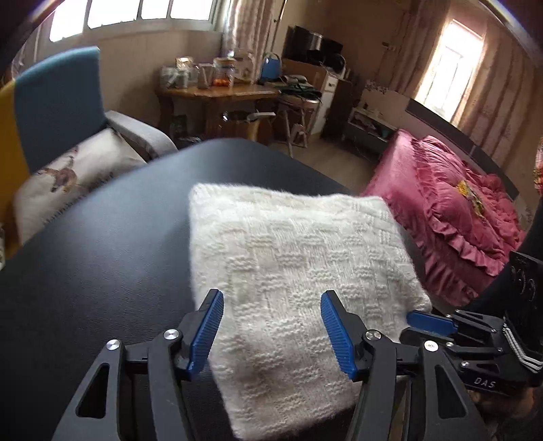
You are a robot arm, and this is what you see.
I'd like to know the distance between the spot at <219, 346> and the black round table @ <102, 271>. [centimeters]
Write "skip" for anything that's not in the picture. 18.5
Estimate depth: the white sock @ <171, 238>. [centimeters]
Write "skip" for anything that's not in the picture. skip
